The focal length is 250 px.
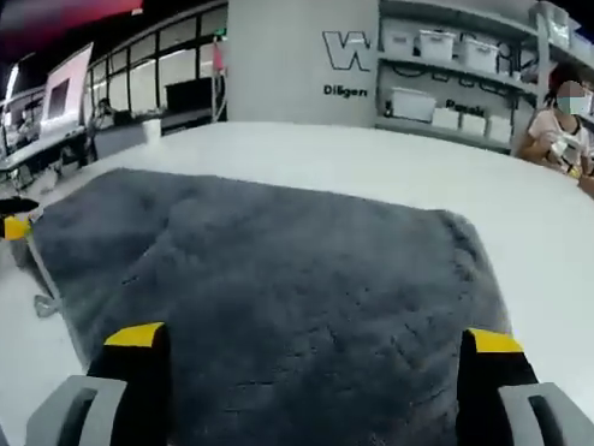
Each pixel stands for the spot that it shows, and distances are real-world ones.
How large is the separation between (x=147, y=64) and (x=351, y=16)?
382.0cm

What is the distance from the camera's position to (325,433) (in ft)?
0.298

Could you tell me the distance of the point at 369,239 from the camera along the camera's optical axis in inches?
9.49

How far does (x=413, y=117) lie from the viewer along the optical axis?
6.399ft

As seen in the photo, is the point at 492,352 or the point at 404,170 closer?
the point at 492,352

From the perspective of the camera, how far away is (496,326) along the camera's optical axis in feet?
0.433

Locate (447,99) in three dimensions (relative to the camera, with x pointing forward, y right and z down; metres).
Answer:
(2.025, 1.519, -1.250)

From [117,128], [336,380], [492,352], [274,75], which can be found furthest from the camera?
[274,75]

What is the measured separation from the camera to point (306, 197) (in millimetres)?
328

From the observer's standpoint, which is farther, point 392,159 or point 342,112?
point 342,112

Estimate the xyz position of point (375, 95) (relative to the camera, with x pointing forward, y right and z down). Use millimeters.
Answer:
(2269, 792, -1295)

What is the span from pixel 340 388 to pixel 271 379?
3.8 cm

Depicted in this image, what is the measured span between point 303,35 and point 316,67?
41.8 centimetres

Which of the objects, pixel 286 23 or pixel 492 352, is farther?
pixel 286 23

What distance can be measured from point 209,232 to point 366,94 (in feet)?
8.476

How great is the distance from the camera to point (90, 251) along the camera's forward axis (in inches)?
8.14

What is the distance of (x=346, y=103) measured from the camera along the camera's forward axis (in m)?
2.436

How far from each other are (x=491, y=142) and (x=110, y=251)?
8.287 ft

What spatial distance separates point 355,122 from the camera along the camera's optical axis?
98.14 inches

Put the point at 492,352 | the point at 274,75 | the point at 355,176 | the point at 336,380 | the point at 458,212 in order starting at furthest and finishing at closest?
the point at 274,75, the point at 355,176, the point at 458,212, the point at 336,380, the point at 492,352

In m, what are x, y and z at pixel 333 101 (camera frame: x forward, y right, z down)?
(2.472, 0.382, -1.291)

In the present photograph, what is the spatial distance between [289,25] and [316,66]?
597mm

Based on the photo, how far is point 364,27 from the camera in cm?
197.0
